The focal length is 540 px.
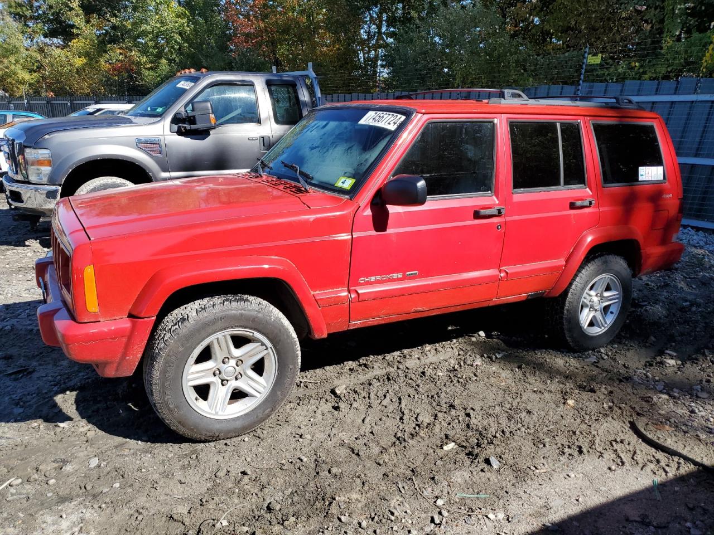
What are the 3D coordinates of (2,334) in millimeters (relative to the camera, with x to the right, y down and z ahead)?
(-2878, 541, 4367)

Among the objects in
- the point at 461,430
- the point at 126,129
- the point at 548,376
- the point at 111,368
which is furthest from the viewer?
the point at 126,129

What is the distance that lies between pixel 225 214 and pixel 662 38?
42.4 feet

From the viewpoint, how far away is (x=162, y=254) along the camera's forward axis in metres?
2.78

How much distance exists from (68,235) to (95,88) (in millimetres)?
35575

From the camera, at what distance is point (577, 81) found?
460 inches

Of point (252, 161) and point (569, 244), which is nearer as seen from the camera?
point (569, 244)

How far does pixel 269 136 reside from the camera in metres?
6.93

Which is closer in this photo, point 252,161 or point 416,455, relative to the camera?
point 416,455

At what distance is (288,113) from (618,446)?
559 cm

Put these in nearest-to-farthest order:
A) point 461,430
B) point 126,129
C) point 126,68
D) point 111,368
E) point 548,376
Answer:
1. point 111,368
2. point 461,430
3. point 548,376
4. point 126,129
5. point 126,68

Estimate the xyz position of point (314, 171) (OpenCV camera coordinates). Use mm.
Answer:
(-289, -649, 3648)

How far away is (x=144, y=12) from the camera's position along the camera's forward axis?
28156 millimetres

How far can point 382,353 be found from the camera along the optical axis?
4324 millimetres

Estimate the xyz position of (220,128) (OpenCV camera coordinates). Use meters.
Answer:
(-1.70, -1.74, 6.71)

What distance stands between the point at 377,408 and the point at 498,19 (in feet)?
47.2

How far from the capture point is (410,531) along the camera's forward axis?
2.50 meters

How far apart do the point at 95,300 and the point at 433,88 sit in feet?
44.0

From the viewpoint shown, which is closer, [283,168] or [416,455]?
[416,455]

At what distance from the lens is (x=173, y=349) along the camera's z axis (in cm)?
283

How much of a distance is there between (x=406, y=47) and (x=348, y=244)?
1424 centimetres

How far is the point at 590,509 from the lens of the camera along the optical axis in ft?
8.84

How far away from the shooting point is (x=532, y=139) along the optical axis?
12.6 feet
